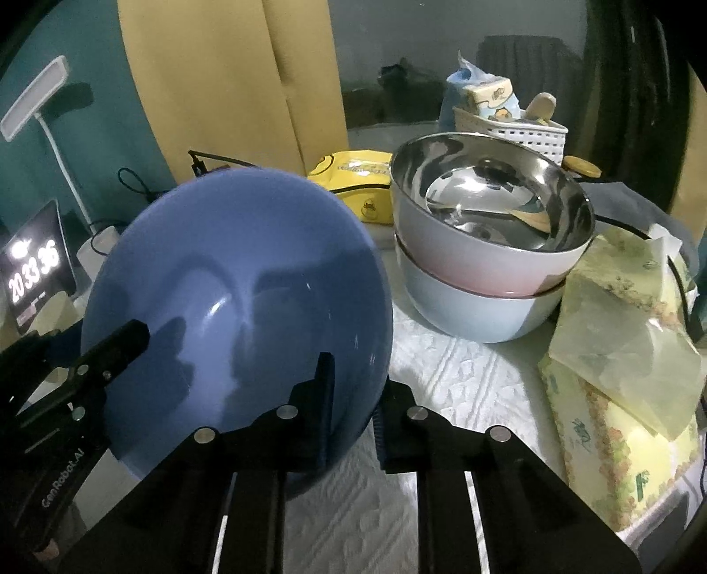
Operator: Which of the steel bowl at [491, 207] and the white basket at [507, 128] is at the greater distance from the camera?
Robot: the white basket
Operator: Calculate the distance from the steel bowl at [491, 207] to the surface at [384, 80].
Robot: about 44.7 centimetres
Operator: From the camera, how far is the pale blue bowl at [477, 313]?
Robot: about 12.2 centimetres
Operator: Find the depth of the white cloth at [450, 379].
Robot: about 15.5 centimetres
Operator: Which is nearer to us in this shot, the yellow pouch at [358, 181] or the surface at [550, 223]?
Robot: the surface at [550, 223]
Operator: The white basket at [507, 128] and the white cloth at [450, 379]: distance?
Robot: about 20.7 centimetres
Operator: Distance from the pale blue bowl at [477, 313] to the yellow pouch at [358, 181]?
Robot: about 16.5 centimetres
